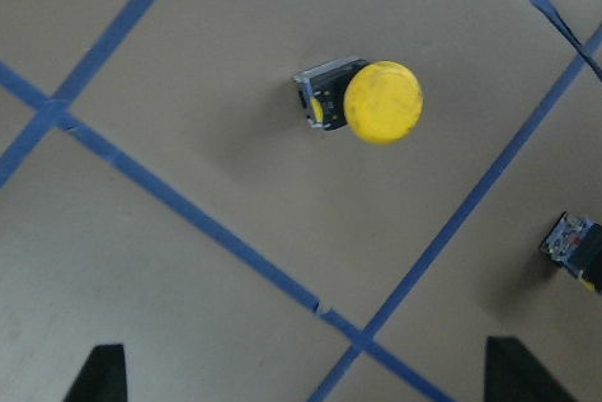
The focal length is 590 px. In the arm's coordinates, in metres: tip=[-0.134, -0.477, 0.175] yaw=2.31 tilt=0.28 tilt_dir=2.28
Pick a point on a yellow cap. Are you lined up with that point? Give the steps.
Yellow cap: at (384, 94)
Going straight down, the gripper lands at: (192, 208)
Gap right in the picture ≈ 0.081 m
Gap up in the picture ≈ 0.063 m
Picture right, in the arm's axes = (cos(yaw), sin(yaw)) = (cos(2.31), sin(2.31)) = (-0.674, 0.739)
Picture up, in the arm's axes = (-sin(yaw), cos(yaw)) = (-0.739, -0.674)
Move = gap right · picture right + gap up · picture up = 0.081 · (-0.674, 0.739) + 0.063 · (-0.739, -0.674) = (-0.101, 0.017) m
Target = tip + move = (-0.134, -0.477) + (-0.101, 0.017) = (-0.235, -0.460) m
Distance to move = √((-0.101)² + 0.017²) = 0.102 m
Lined up (within 0.02 m)? 0.102 ≥ 0.02, so no
